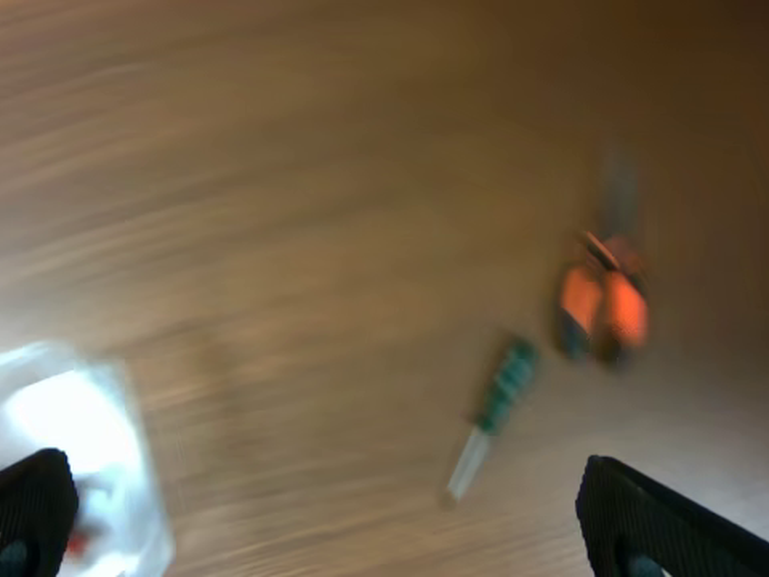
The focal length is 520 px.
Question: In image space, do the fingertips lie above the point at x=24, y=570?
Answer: yes

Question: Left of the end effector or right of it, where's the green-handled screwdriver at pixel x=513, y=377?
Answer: right

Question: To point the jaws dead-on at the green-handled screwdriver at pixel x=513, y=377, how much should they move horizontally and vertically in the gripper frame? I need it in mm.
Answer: right 142 / down 156

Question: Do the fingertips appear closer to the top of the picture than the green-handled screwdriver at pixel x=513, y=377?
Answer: no

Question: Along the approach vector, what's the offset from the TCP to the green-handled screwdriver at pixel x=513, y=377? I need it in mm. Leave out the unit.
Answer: 261

